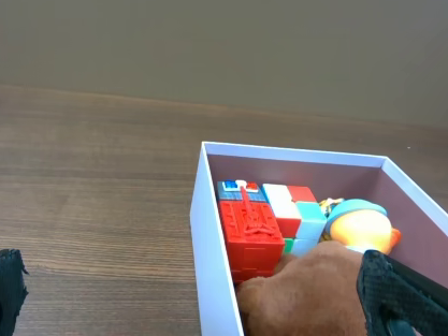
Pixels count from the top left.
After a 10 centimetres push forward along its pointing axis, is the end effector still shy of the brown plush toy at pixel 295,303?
no
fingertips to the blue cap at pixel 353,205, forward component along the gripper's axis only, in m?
0.182 metres
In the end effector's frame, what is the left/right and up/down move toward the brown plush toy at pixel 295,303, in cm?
6.1 centimetres to the right, then 10.2 centimetres down
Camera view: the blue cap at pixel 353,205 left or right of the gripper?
right
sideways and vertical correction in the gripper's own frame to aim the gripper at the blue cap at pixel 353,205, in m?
0.143 metres to the right, then 0.113 metres down
